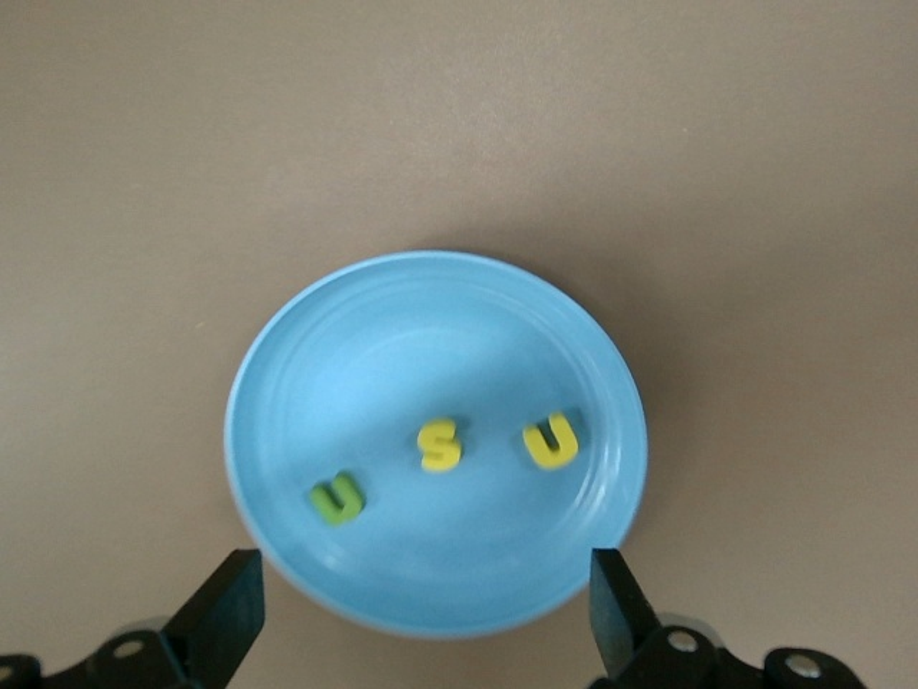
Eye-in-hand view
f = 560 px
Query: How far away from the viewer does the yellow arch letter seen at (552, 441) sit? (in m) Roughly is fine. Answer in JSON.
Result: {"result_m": 0.28}
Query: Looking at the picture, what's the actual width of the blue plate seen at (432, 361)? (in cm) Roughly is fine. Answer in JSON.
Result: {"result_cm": 20}
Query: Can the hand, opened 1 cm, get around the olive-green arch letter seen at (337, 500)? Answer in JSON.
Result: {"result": false}
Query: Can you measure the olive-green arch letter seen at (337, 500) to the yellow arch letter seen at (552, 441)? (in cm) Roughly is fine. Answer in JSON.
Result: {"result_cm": 12}
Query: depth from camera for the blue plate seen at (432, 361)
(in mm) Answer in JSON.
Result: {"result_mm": 270}
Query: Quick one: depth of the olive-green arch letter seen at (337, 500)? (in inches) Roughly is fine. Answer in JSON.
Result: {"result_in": 11}
